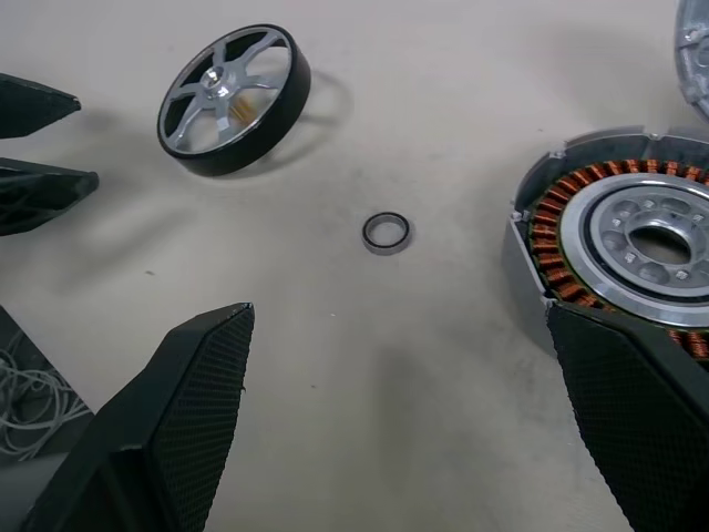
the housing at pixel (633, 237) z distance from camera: 14.0cm
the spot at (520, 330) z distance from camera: 14.8cm
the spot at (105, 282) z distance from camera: 19.7cm
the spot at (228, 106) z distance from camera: 21.0cm
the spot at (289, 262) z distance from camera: 18.2cm
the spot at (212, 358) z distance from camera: 7.6cm
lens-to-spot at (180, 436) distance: 6.3cm
